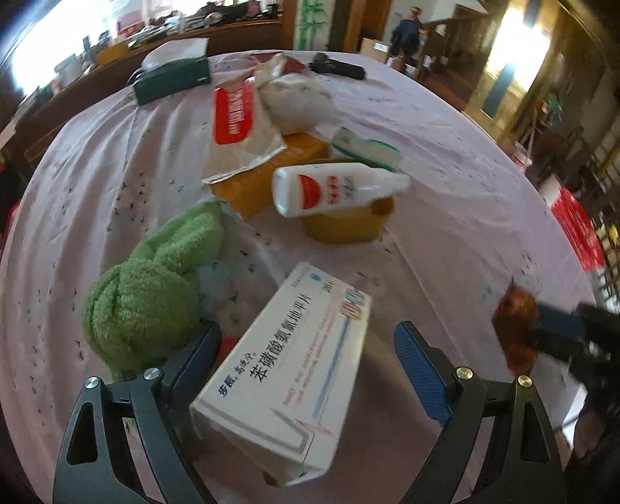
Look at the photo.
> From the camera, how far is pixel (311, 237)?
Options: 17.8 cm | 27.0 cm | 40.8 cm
17.8 cm
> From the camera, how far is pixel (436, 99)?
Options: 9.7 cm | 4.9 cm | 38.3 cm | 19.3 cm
38.3 cm
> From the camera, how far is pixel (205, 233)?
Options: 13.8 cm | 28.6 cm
13.8 cm
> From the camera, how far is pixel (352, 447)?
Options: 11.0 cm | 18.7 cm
11.0 cm
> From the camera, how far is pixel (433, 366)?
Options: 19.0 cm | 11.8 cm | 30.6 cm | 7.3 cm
7.3 cm
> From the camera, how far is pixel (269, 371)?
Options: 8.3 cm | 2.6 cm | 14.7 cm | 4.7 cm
8.3 cm
